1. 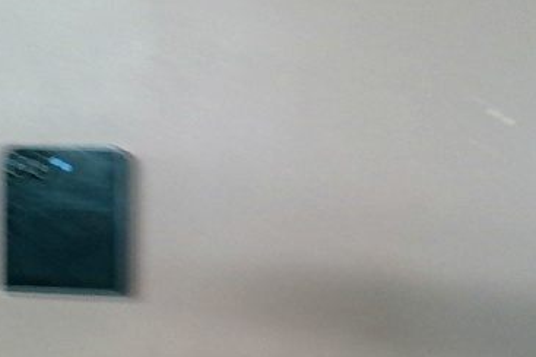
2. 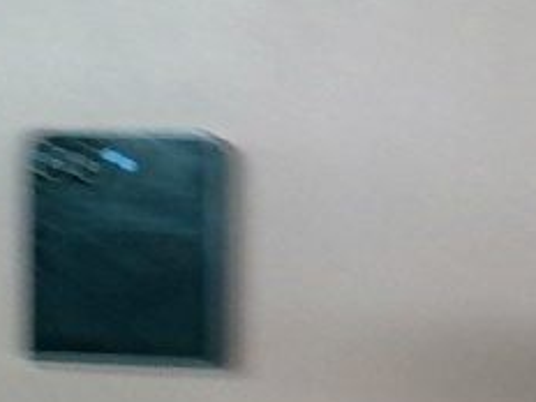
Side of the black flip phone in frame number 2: left.
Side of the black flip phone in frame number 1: left.
